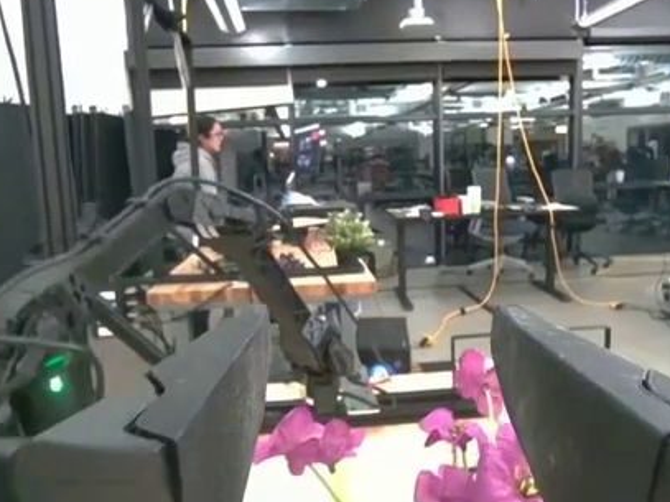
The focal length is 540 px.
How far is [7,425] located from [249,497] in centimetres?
31.0

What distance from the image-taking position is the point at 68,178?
73.5 cm

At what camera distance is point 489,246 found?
16.066ft

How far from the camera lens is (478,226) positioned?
4750 mm

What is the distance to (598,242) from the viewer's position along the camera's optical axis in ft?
16.817

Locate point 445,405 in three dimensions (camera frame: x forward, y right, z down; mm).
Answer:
(835, 173, 241)

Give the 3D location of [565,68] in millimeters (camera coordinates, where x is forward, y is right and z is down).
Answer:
(4909, 2159, -1711)

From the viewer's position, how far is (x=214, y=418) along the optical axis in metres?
0.074

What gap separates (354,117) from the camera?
5.015 meters

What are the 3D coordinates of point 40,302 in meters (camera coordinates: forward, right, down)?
(0.455, -0.249, 0.043)

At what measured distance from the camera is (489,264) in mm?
4921

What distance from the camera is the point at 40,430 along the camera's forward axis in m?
0.459

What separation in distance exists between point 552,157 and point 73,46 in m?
4.254

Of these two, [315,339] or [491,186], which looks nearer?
[315,339]

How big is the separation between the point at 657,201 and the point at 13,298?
18.739 ft

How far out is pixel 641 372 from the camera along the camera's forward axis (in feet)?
0.243

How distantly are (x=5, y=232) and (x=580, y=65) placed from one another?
4.926 meters

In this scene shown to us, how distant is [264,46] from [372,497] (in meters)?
4.776

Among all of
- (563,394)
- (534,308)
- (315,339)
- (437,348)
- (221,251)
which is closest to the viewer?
(563,394)

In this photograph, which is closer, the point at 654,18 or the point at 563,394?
the point at 563,394

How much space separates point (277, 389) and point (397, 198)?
4262 mm

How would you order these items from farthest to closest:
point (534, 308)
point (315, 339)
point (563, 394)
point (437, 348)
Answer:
1. point (534, 308)
2. point (437, 348)
3. point (315, 339)
4. point (563, 394)

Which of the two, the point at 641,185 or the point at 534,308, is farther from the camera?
the point at 641,185
